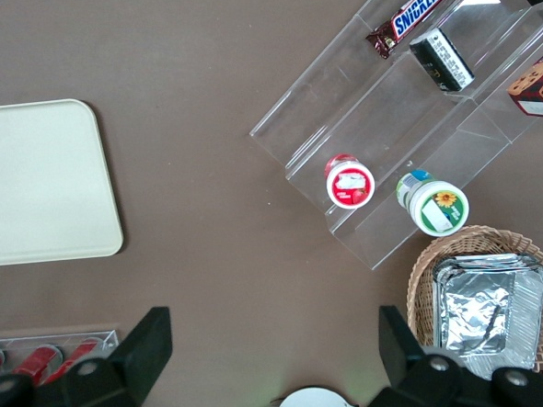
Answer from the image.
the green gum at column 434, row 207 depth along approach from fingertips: 20cm
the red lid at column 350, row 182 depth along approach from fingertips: 26cm
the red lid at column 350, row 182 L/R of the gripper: right
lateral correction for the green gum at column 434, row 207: right
